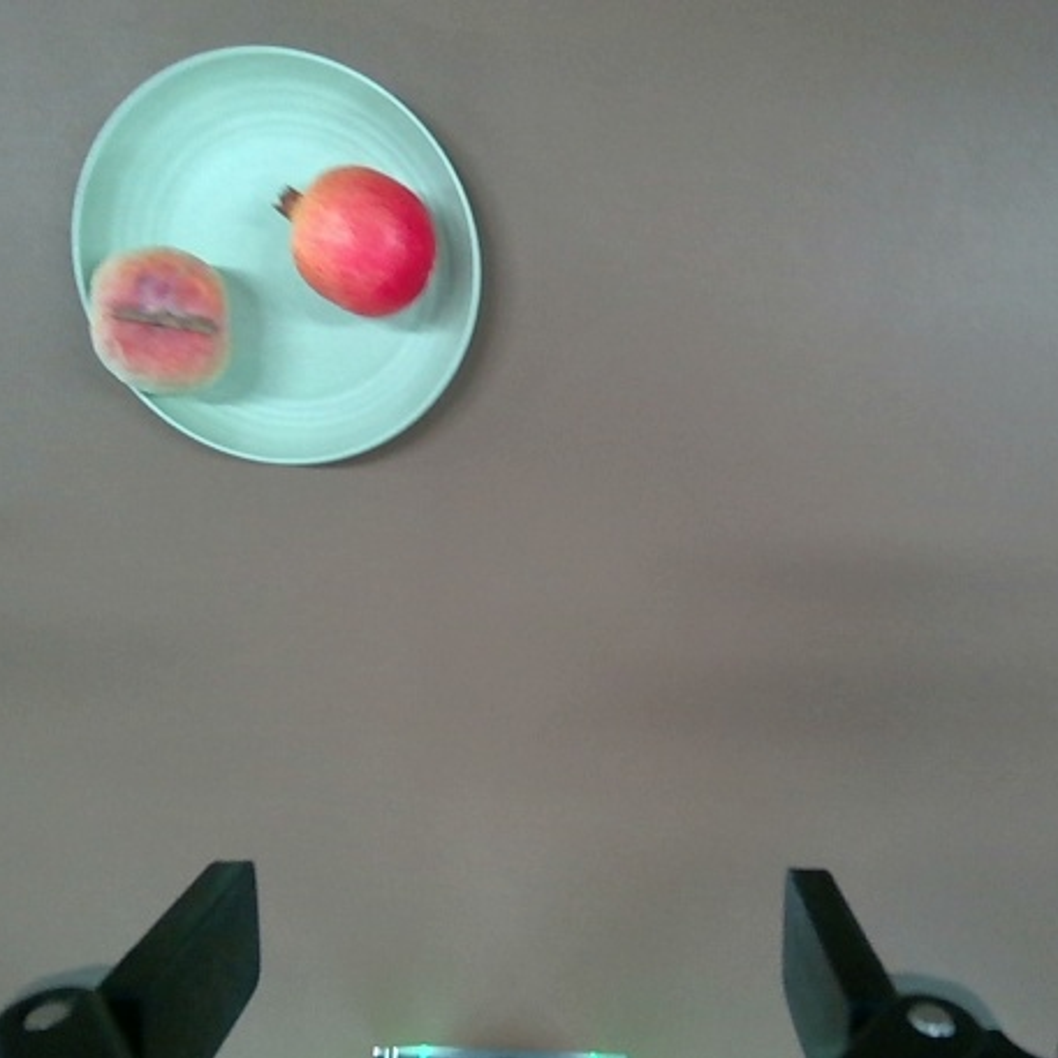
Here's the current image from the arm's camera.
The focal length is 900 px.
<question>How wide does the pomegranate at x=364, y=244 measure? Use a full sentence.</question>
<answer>The pomegranate at x=364, y=244 has a width of 3 inches.</answer>
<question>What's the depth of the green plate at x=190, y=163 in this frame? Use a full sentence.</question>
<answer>The camera is separated from the green plate at x=190, y=163 by 20 inches.</answer>
